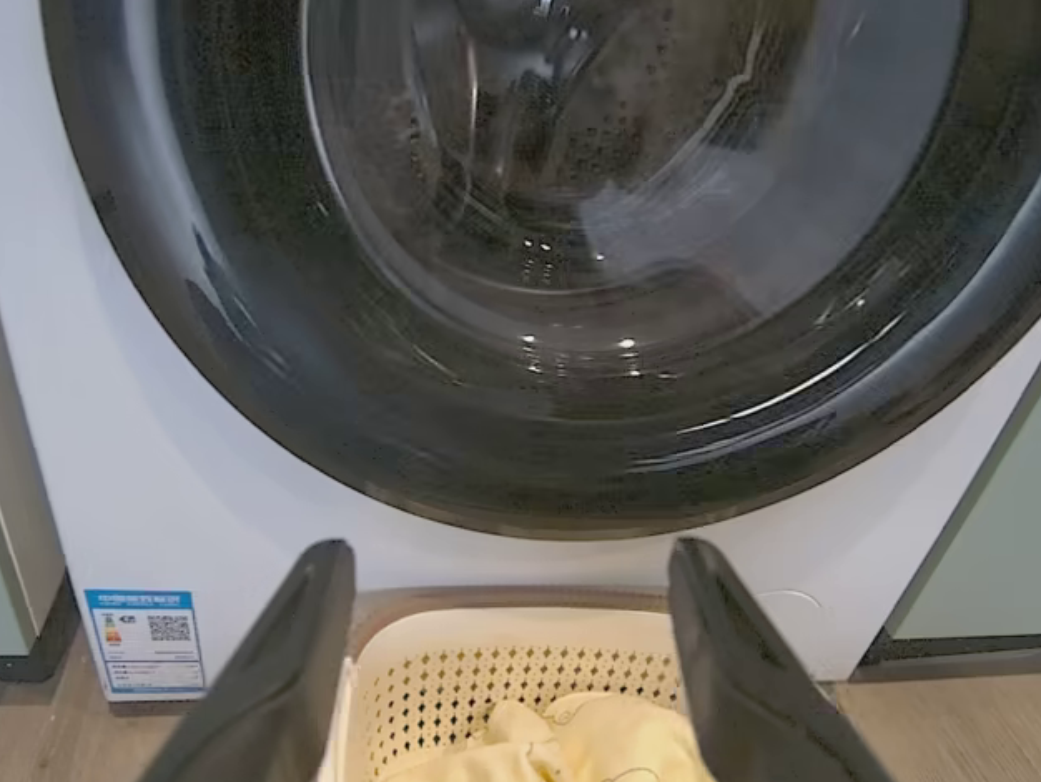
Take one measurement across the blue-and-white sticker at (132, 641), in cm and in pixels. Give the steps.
Actual size ~ 7.1 cm
Opposite edges: (95, 641), (198, 641)
Size in the image = 198 - 95 = 103 px
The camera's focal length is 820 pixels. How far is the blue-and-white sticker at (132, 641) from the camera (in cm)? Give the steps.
Distance from the camera = focal length * actual size / size in the image = 820 * 7.1 / 103 = 56.5 cm
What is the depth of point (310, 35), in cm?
35.2
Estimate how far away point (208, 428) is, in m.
0.459
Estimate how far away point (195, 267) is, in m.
0.375
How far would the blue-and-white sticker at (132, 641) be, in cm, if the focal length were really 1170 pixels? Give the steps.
Distance from the camera = focal length * actual size / size in the image = 1170 * 7.1 / 103 = 80.7 cm
